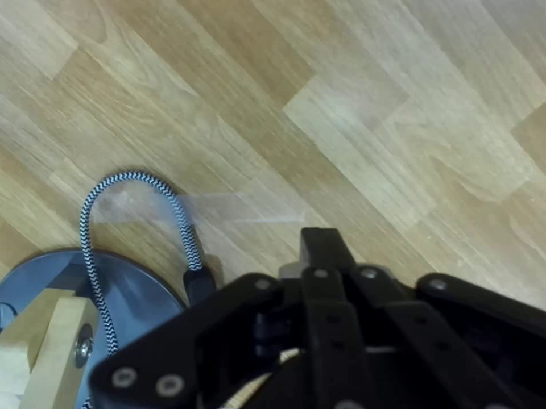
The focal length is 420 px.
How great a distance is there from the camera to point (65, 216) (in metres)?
0.250

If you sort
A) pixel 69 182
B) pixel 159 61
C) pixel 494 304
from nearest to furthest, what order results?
pixel 494 304
pixel 159 61
pixel 69 182

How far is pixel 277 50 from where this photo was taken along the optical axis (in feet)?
0.730

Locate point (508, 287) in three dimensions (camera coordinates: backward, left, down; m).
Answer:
(-0.271, -0.147, 0.052)

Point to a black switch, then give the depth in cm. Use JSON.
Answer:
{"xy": [199, 283], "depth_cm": 25.0}

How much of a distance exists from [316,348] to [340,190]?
16.8 centimetres

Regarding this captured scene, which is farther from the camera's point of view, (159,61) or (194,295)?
(194,295)

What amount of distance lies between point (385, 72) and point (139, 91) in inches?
5.29

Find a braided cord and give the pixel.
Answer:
(134, 176)

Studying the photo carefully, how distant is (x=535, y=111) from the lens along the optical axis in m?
0.236

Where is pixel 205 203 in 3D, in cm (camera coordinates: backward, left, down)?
(-24.9, 4.1, -0.1)

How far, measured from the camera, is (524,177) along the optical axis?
9.76 inches

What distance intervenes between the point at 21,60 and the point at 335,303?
21.7 cm

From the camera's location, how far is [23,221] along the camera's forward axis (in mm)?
251

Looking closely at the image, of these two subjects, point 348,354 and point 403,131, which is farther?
point 403,131

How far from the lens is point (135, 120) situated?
0.232m

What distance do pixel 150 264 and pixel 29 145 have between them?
100 mm

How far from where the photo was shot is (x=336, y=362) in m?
0.082

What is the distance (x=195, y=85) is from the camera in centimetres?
22.7
